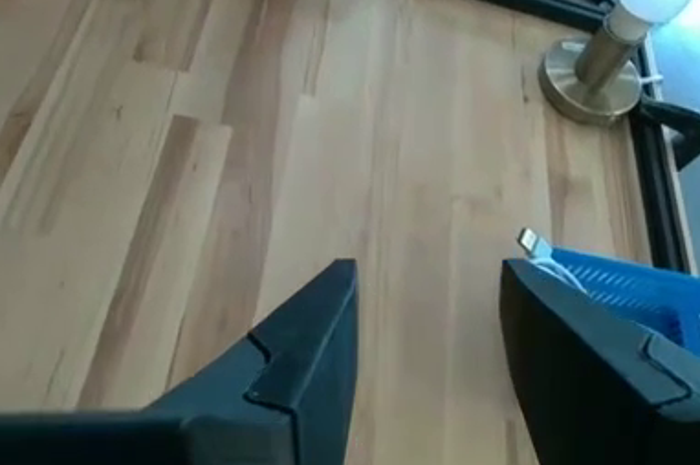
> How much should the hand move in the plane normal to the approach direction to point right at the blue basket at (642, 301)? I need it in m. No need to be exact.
Move 0.19 meters right and 0.19 meters down.
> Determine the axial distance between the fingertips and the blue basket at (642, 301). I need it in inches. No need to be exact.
Something like 12 inches.
